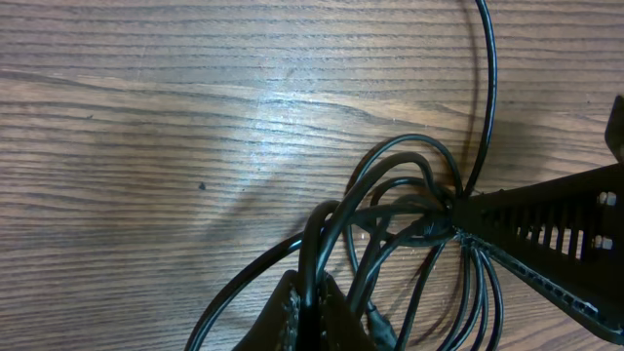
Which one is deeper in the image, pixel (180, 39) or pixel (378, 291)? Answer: pixel (378, 291)
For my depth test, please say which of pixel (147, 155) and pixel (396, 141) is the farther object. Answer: pixel (396, 141)
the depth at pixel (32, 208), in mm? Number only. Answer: 145
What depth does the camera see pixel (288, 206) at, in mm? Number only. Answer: 181
